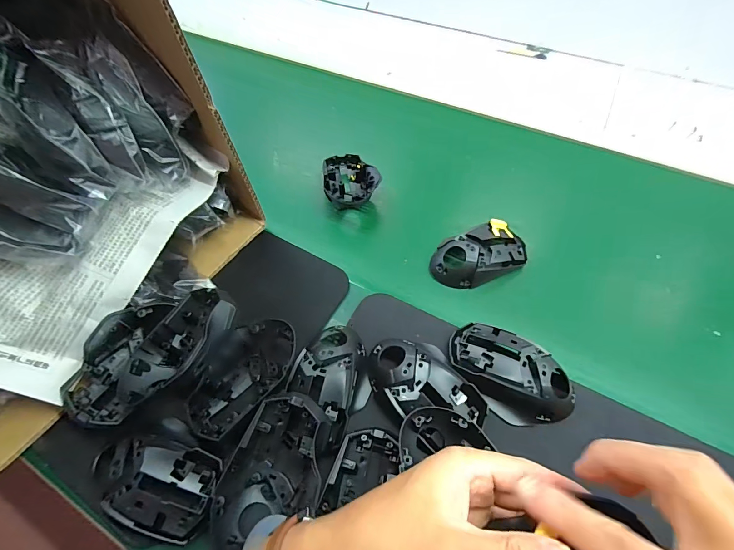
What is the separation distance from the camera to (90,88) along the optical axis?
0.286 metres

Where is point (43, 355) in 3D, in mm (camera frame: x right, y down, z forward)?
(-283, 71, 308)

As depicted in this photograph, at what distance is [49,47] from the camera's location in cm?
28.0

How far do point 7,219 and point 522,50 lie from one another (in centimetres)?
85.8

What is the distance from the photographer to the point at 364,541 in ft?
0.551

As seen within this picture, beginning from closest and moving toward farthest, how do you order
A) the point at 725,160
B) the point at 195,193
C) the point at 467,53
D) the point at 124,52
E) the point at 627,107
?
the point at 124,52 < the point at 195,193 < the point at 725,160 < the point at 627,107 < the point at 467,53

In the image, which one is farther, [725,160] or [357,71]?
[357,71]

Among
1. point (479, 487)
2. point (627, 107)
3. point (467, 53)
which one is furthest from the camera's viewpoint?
point (467, 53)

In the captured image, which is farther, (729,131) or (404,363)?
(729,131)

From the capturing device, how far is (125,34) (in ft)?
0.958

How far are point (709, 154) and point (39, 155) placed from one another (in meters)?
0.836

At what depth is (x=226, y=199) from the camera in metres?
0.403

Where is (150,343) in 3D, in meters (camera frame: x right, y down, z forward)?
(-0.199, 0.063, 0.323)

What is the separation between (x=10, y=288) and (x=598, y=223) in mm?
884

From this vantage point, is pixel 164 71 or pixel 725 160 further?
pixel 725 160

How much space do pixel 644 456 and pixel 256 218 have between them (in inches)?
16.26

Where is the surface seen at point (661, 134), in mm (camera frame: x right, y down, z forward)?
(475, -227, 567)

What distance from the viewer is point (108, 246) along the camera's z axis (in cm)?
32.0

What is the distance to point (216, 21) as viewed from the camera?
82.7cm

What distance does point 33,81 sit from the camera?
28.0 centimetres

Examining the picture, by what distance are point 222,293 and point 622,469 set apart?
0.312 metres

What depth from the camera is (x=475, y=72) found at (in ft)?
2.260

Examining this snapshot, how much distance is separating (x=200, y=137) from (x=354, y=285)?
0.225 m
